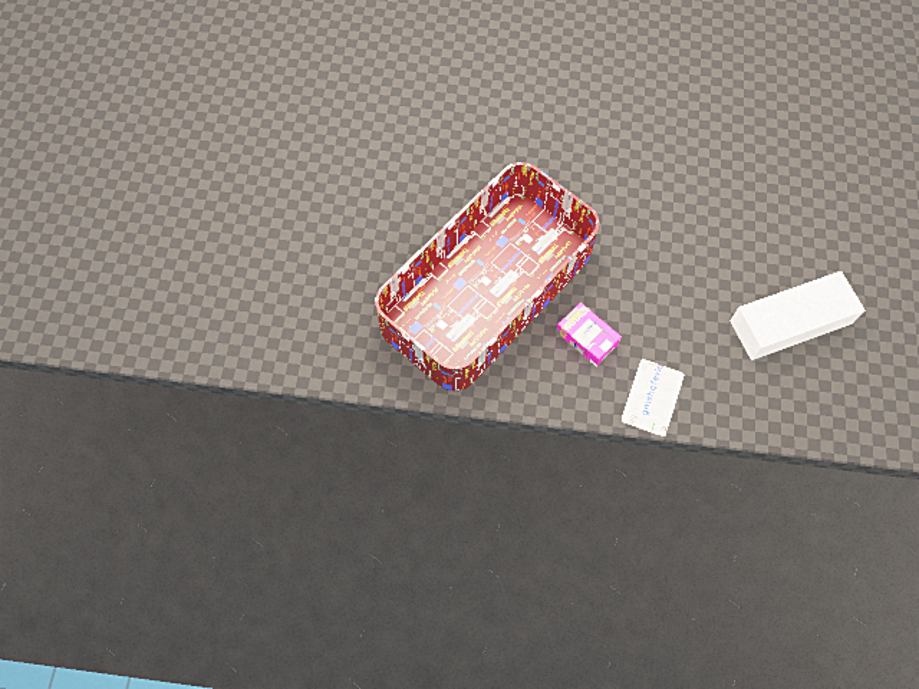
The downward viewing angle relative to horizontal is 67 deg.
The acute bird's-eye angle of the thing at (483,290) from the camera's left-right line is 48 deg.
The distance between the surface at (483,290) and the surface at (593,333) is 149mm.
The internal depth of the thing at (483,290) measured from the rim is 69mm.
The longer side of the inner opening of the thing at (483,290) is 269mm.
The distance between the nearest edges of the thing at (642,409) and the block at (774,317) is 86mm.
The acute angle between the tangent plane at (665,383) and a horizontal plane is 0 deg.
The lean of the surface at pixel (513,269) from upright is 90 deg.
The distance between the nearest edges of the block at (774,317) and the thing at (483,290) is 190mm.
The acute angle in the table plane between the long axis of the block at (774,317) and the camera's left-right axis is 21 deg.
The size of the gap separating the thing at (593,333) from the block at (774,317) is 144mm.
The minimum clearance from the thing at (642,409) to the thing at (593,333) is 34mm.
